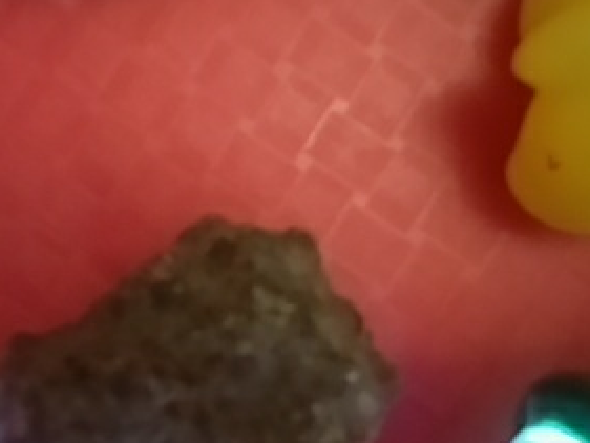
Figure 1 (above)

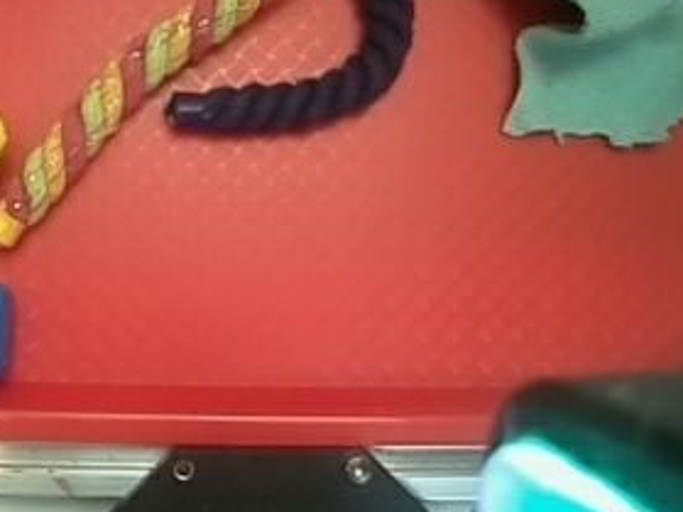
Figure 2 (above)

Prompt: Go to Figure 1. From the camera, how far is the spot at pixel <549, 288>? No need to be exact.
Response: The estimated depth of the spot at pixel <549, 288> from the camera is 9 cm.

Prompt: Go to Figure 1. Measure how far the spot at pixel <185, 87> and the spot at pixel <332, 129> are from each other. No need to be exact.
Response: From the spot at pixel <185, 87> to the spot at pixel <332, 129> it is 2 cm.

